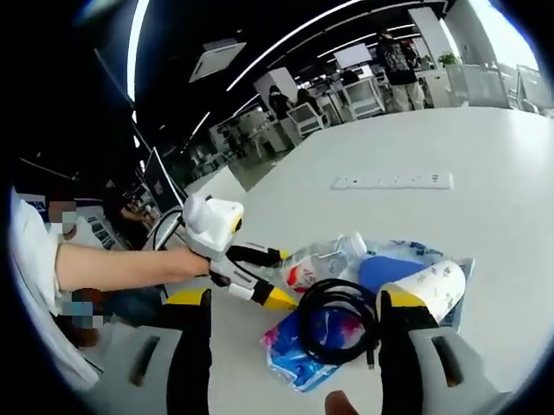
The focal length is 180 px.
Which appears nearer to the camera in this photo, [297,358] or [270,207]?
[297,358]

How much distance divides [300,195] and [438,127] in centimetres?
53.0

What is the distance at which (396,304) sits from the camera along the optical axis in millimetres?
74

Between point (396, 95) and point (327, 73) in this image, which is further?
point (327, 73)

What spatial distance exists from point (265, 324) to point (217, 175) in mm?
1955

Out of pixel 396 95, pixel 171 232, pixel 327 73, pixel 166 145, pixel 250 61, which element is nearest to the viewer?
pixel 171 232

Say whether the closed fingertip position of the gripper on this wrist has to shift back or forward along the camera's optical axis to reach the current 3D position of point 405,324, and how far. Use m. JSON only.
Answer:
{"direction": "back", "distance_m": 0.069}

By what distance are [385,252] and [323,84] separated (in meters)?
3.621

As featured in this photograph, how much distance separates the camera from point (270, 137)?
4.218 m

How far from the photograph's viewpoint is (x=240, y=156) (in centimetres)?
506.8

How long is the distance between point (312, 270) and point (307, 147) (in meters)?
0.762

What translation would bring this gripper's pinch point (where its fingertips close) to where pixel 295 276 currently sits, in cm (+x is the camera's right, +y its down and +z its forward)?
(-0.6, 2.9, 10.2)

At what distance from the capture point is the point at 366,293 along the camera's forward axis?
184 millimetres

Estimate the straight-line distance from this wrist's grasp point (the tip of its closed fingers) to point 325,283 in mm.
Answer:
97

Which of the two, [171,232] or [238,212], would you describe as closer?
[238,212]

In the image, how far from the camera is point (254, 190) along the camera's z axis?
2.516 feet

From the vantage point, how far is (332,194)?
0.439 metres

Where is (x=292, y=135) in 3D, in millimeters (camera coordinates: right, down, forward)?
(10, -1488, 3323)

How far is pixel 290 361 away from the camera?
0.548ft

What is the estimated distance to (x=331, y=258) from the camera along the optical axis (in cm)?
22.3

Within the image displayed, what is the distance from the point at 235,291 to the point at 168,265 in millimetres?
102

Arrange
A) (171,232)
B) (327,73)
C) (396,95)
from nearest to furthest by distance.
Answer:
(171,232)
(396,95)
(327,73)

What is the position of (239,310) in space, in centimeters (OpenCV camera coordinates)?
(-9.9, 18.7, 29.9)

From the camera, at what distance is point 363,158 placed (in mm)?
497

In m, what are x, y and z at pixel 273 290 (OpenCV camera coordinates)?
(-0.023, 0.104, 0.223)

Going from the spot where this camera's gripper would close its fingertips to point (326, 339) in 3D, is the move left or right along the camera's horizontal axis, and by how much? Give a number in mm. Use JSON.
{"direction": "right", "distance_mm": 32}

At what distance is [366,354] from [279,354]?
10.7 centimetres
